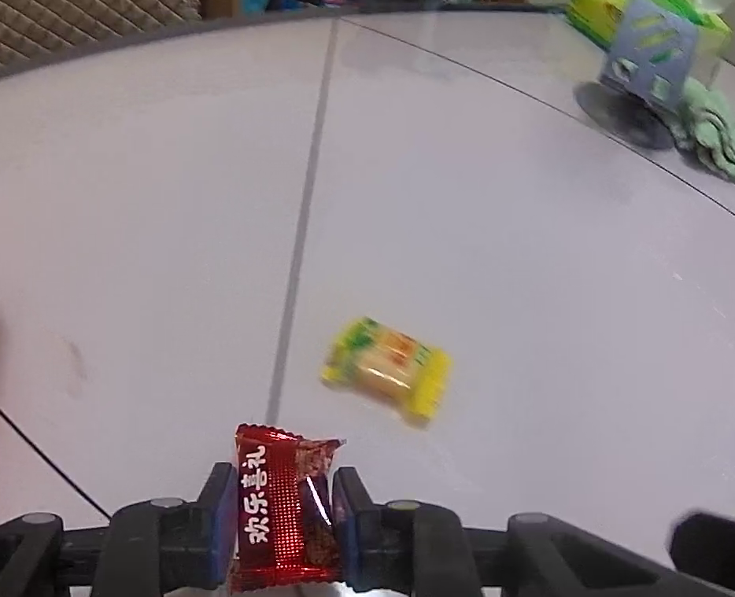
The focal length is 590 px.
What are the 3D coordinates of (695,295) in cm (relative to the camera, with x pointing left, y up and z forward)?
(-18.8, 0.4, 29.7)

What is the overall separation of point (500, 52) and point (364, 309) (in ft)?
1.015

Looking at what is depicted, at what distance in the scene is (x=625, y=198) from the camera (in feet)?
1.121

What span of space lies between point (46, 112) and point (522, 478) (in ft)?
1.091

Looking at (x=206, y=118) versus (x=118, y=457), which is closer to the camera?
(x=118, y=457)

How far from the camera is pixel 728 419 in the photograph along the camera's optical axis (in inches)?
9.65

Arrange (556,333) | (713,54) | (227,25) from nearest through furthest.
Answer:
(556,333) < (227,25) < (713,54)

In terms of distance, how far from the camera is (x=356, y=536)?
104 millimetres

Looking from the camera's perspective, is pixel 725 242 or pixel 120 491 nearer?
pixel 120 491

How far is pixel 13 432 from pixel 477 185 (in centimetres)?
26.0

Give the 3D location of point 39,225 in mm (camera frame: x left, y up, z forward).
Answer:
(157, 38, 252)

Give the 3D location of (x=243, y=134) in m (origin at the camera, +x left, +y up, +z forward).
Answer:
(0.068, 0.094, 0.317)

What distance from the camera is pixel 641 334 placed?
27.0 cm

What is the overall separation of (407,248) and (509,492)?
0.124 metres

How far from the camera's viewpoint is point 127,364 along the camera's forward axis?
213mm

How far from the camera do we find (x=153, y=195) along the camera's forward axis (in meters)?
0.276

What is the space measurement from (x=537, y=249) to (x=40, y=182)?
10.29 inches

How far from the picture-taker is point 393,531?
0.103m

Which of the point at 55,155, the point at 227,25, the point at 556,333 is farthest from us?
the point at 227,25

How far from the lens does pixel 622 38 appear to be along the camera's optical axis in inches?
14.26

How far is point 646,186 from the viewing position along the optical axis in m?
0.357

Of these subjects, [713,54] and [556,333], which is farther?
[713,54]

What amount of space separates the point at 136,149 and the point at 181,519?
252mm
